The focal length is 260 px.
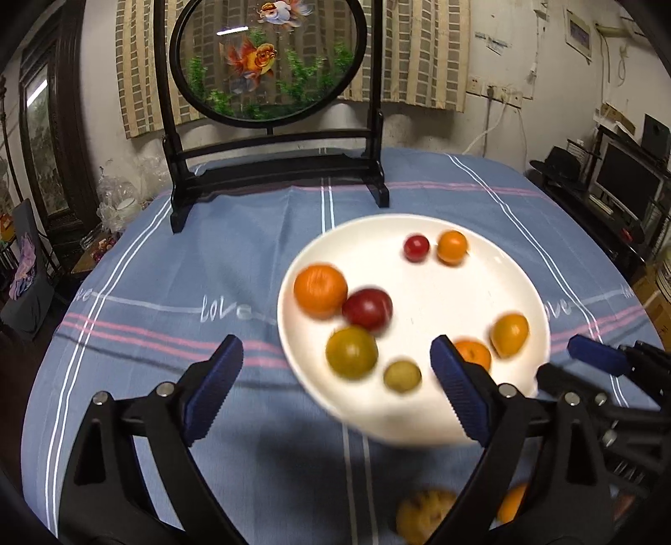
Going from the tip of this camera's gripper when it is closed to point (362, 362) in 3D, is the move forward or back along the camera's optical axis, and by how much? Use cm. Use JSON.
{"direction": "forward", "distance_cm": 3.7}

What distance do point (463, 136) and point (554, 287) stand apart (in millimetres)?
975

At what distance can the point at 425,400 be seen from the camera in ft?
0.56

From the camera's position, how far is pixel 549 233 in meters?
0.32

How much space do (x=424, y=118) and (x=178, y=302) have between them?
108.3cm

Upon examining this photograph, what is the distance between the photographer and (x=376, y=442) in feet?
0.48

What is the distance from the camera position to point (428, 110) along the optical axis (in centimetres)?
88.7

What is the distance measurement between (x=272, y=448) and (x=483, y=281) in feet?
0.86

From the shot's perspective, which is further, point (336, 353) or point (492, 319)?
point (492, 319)

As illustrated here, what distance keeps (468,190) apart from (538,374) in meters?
0.39

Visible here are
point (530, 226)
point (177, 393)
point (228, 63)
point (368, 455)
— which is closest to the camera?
point (177, 393)

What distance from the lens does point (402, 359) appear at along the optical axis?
0.17m

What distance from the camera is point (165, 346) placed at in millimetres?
198

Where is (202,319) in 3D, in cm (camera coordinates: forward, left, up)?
(22.7, 13.1, -5.3)

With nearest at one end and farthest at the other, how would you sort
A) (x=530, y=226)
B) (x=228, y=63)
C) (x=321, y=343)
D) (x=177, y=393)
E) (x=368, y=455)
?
(x=177, y=393) < (x=368, y=455) < (x=321, y=343) < (x=228, y=63) < (x=530, y=226)

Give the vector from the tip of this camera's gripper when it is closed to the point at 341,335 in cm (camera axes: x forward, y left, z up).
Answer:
(4.6, -0.5, -1.4)

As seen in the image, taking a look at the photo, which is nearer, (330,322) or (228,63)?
(330,322)

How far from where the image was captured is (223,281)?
257mm

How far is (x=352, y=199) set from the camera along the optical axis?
41.3 centimetres

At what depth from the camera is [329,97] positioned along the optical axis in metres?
0.33

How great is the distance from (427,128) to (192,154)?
3.125 ft

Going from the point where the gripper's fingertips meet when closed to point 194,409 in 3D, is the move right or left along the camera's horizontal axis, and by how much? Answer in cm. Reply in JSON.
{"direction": "left", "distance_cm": 4.4}

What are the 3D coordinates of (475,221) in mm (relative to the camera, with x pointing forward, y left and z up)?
(346, -212, 67)

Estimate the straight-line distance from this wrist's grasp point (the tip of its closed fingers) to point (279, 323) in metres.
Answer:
0.07

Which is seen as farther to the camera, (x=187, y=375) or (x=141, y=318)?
(x=141, y=318)

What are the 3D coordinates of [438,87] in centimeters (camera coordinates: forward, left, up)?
(73.8, -38.5, 66.8)

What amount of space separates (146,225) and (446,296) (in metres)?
0.45
